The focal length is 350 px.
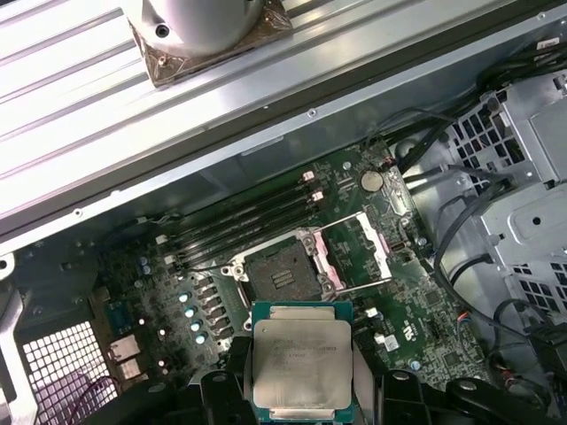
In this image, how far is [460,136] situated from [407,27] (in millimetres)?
136

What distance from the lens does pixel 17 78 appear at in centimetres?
38.1

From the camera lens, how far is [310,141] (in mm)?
273

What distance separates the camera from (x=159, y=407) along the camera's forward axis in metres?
0.10

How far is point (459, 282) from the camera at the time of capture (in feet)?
1.12

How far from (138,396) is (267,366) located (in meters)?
0.06

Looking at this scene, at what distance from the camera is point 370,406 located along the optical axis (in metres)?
0.12

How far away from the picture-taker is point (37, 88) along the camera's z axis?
14.94 inches

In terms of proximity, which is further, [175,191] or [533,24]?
[175,191]

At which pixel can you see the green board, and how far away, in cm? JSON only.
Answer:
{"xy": [425, 340], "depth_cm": 32.5}

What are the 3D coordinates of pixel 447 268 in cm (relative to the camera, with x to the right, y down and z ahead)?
(16.3, 5.1, 34.2)

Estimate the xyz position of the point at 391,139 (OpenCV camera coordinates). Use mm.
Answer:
(110, -77, 351)

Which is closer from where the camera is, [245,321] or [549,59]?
[549,59]

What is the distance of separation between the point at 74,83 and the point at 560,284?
503 mm

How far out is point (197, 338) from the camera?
320mm

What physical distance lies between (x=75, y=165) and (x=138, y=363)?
0.22 m

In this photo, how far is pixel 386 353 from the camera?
325 mm

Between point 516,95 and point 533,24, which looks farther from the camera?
point 516,95
